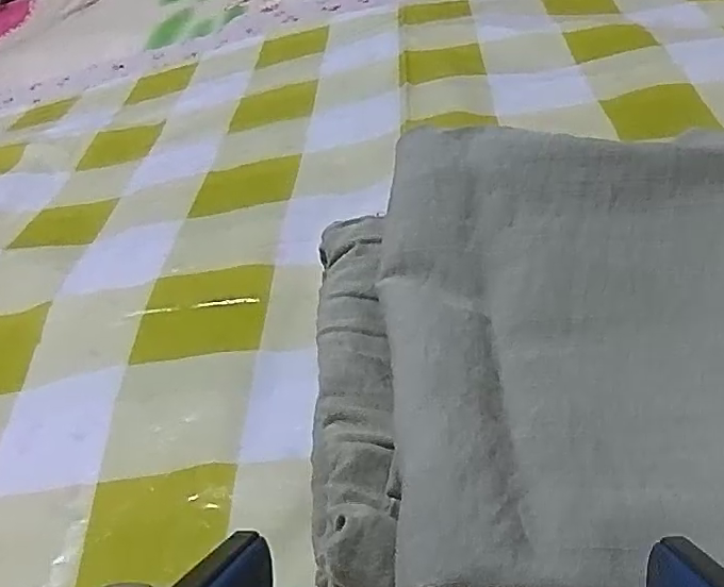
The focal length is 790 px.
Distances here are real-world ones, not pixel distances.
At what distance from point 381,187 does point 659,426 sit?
0.213 metres

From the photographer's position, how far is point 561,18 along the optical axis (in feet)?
1.724

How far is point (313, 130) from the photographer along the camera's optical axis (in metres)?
0.455

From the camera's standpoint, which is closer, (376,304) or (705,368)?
(705,368)

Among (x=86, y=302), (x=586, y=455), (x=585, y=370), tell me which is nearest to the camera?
(x=586, y=455)

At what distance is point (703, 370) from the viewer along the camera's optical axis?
20.5 cm

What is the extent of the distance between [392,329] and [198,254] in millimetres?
163

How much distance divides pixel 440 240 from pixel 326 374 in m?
0.058

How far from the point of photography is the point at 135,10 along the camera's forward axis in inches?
34.83

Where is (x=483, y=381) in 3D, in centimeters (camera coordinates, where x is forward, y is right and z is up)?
(20.6, 3.2, -2.3)

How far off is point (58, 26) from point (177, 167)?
0.656 m

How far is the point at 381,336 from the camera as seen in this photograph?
9.38 inches

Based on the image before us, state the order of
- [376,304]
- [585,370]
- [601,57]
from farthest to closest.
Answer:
[601,57], [376,304], [585,370]

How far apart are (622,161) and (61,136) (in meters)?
0.440

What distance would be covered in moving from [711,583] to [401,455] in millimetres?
90

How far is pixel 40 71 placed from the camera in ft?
2.473

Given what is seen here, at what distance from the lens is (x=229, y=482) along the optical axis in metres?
0.249

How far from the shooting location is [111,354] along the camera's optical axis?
0.316 meters

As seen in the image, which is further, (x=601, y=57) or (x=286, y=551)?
(x=601, y=57)

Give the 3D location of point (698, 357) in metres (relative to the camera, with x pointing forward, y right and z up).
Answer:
(0.210, 0.095, -0.017)

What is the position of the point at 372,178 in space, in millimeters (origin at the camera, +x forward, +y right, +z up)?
(386, 4, 57)

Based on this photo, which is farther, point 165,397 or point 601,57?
point 601,57

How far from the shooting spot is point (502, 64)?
1.547 ft
